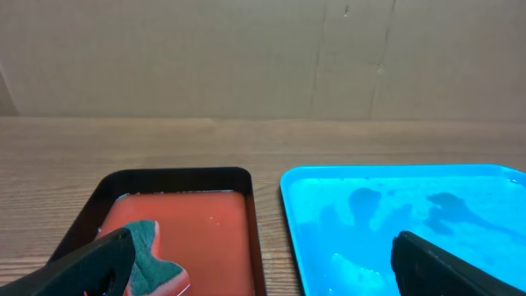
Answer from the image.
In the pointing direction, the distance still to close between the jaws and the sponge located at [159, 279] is 8.6 cm.
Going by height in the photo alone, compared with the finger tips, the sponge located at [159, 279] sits lower.
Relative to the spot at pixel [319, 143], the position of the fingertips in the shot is lower.
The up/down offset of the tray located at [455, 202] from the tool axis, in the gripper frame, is 16.5 cm down.
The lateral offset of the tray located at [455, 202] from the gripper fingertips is 27.6 cm to the right.
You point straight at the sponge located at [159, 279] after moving 9.0 cm to the left and 13.1 cm down.
